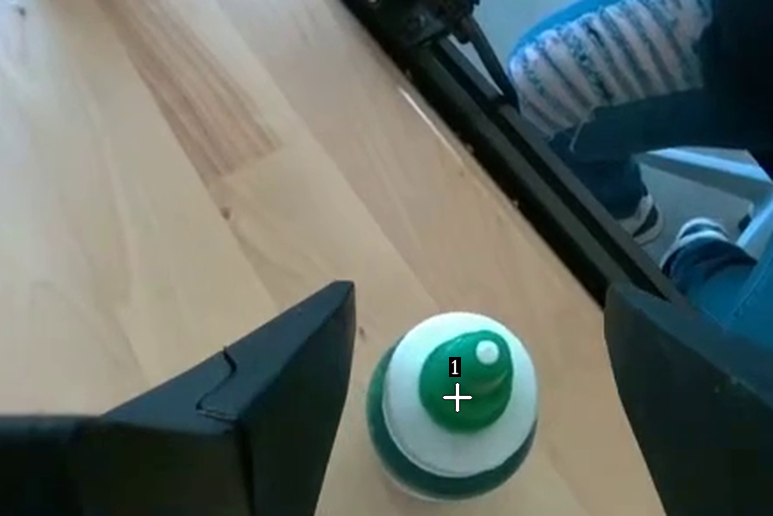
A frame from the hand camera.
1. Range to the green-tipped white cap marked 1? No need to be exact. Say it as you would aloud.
Ninety-one millimetres.
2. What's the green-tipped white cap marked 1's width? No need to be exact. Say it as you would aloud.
Sixteen millimetres.
